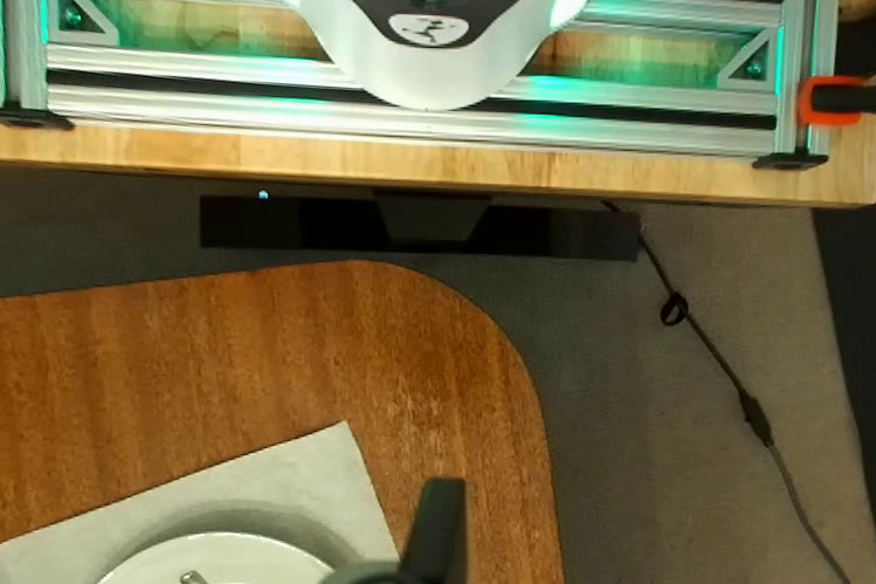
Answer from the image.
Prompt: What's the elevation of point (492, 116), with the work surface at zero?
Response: Approx. 5.1 centimeters

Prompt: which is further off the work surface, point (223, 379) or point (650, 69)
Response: Point (650, 69)

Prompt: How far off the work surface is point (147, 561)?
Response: Approx. 1.9 centimeters

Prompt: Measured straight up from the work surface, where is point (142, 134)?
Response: Approx. 3.7 centimeters

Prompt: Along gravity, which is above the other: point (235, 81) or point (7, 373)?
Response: Point (235, 81)

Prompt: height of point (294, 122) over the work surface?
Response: Approx. 4.7 centimeters

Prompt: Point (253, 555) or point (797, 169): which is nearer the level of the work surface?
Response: Point (253, 555)

